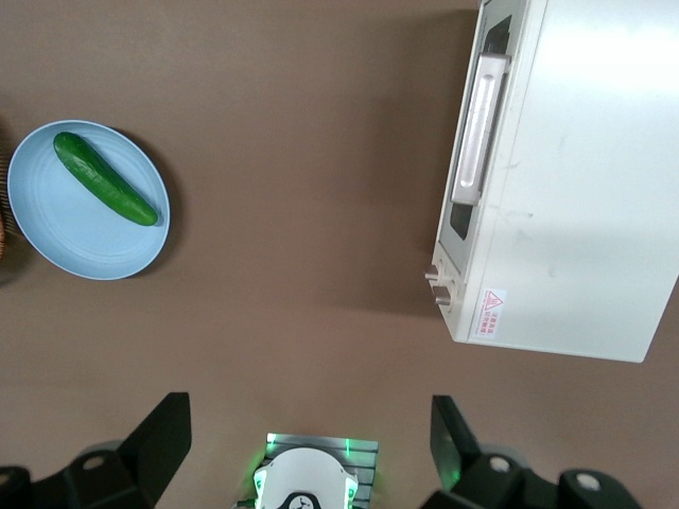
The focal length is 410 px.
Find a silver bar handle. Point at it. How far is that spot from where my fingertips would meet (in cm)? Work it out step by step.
Where the fingertips would meet: at (318, 395), depth: about 15.5 cm
Silver bar handle: at (491, 68), depth: about 35.4 cm
Ahead = object depth - fingertip depth = 35.4 - 15.5 = 19.9 cm
Right of the fingertips: about 13.8 cm
Down from the fingertips: about -21.6 cm
Distance = sqrt(ahead^2 + right^2 + down^2) = sqrt(19.9^2 + 13.8^2 + (-21.6)^2) = 32.5 cm
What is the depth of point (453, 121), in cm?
54.7
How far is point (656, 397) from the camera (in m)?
0.681
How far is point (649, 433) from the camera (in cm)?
70.6
